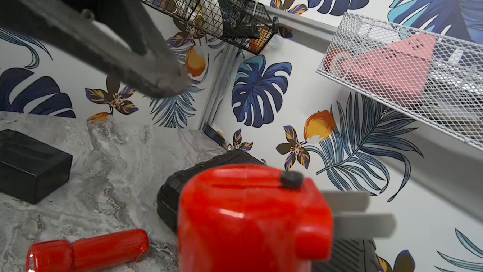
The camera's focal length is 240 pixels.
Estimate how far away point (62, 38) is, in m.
0.088
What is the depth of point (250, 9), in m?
0.692
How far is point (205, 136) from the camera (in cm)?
81.2
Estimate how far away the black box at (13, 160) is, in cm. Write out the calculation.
True size ≈ 8.5 cm
Edge pixels: (1, 192), (24, 134)
Apparent size = √((24 − 1)² + (192 − 134)²) = 62 px
Distance = focal length × true size / apparent size = 240 × 8.5 / 62 = 32.9 cm
